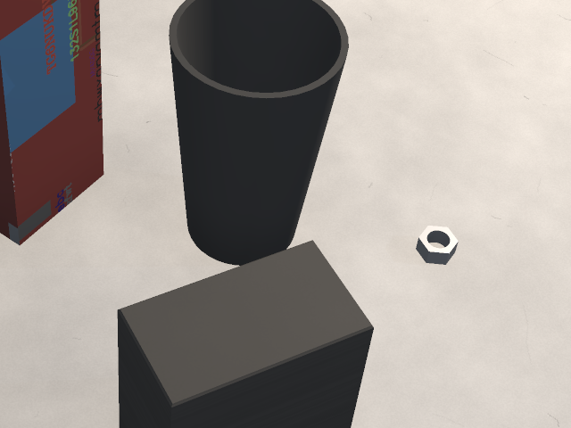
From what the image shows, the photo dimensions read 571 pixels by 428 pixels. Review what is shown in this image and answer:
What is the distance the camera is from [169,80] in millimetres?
661

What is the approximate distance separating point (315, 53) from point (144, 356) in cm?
16.7

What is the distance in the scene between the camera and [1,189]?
55.8 centimetres

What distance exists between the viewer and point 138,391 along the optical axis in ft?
1.528

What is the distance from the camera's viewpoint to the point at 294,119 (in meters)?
0.507

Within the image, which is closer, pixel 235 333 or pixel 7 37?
pixel 235 333

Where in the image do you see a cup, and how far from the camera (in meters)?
(252, 132), 0.508 meters

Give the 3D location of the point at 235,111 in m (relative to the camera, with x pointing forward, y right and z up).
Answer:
(0.499, -0.020, 0.040)

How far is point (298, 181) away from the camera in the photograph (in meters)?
0.547

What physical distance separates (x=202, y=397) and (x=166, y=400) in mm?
12

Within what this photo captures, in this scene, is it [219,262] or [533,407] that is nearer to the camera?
[533,407]

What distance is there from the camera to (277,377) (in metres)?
0.452

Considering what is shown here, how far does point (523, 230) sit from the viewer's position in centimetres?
61.3

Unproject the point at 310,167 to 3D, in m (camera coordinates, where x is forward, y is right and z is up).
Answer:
(0.550, 0.011, 0.020)

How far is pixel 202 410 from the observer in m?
0.443

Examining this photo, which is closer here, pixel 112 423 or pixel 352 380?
pixel 352 380

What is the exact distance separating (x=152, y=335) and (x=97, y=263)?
135 mm
